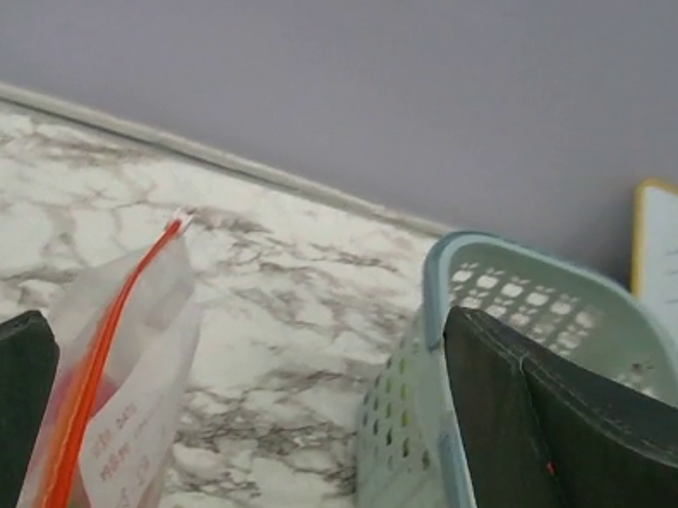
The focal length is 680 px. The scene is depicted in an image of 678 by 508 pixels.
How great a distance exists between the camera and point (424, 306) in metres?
0.438

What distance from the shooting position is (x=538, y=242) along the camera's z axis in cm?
86.7

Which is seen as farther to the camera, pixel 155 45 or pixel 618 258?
pixel 618 258

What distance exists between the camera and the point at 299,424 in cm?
52.4

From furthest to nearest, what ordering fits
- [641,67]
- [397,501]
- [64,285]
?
[641,67]
[64,285]
[397,501]

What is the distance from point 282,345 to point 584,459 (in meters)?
0.493

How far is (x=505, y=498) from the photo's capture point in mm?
118

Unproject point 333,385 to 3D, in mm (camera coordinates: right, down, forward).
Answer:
(-5, 110, 568)

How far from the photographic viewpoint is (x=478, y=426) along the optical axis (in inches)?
5.23

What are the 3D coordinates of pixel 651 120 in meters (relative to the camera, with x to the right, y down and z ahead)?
(0.337, -0.145, 0.754)

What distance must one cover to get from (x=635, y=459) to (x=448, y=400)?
307 mm

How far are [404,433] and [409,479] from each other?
3.5 cm

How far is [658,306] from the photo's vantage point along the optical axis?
77.5cm

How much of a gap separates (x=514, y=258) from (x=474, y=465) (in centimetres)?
37.7

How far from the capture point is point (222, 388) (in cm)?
51.5

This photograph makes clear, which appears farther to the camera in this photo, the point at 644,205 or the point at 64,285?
the point at 644,205

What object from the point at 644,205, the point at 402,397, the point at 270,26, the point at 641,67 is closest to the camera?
the point at 402,397

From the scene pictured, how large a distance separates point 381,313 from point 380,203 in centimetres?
18.6

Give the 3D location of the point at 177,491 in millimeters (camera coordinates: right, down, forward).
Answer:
(-108, 158, 442)

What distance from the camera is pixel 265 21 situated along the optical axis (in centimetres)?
64.1

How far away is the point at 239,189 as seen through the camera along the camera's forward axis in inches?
27.55

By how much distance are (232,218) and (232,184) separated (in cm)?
5.5
